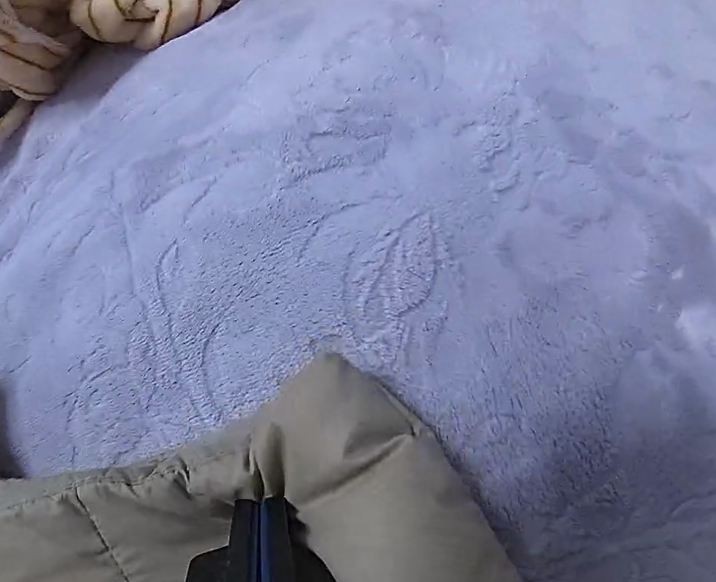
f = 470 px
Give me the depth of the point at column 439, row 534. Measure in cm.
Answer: That's 8.5 centimetres.
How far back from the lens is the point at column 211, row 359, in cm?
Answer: 12.7 centimetres.
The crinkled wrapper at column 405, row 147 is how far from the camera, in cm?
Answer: I can't tell, because I don't see any crinkled wrapper.
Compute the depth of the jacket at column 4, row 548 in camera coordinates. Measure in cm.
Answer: Depth: 8.6 centimetres.
